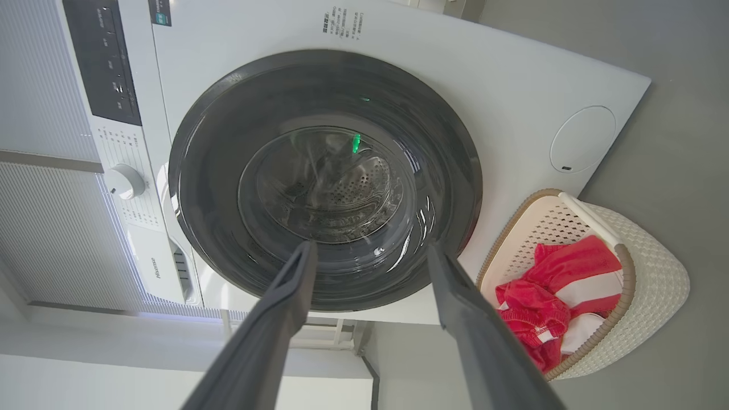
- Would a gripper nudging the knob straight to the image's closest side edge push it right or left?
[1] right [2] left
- 2
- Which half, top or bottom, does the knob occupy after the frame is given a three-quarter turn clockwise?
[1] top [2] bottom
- 2
